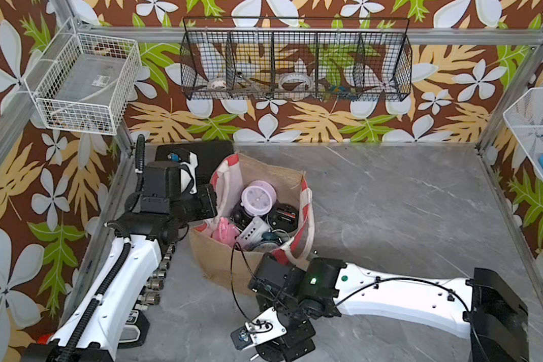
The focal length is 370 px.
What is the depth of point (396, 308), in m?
0.493
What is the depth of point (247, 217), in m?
0.960
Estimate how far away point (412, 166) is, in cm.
118.4
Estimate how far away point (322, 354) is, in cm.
82.8
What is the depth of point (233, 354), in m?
0.826
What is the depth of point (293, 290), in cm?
59.9
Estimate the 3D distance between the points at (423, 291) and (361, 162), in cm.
74.2
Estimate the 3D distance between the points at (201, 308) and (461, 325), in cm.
62.2
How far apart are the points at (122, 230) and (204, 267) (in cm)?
36.3
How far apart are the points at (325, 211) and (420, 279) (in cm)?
57.5
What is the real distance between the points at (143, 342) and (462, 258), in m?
0.812
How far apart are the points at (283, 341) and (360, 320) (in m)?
0.279
